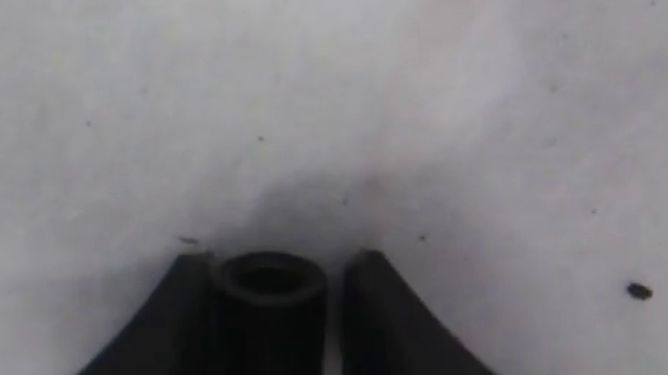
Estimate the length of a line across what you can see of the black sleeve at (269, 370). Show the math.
Actual span ≈ 1.7 cm
Edges: (213, 369), (321, 372)
Span in pixels = √((321 − 213)² + (372 − 369)²) = 108 px
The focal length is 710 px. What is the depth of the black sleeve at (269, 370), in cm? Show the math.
Distance = focal length × actual span / span in pixels = 710 × 1.7 / 108 = 11.2 cm
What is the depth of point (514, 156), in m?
0.122
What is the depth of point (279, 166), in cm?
12.1
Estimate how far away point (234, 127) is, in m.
0.119
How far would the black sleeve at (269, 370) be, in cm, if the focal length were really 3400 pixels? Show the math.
Distance = focal length × actual span / span in pixels = 3400 × 1.7 / 108 = 53.5 cm
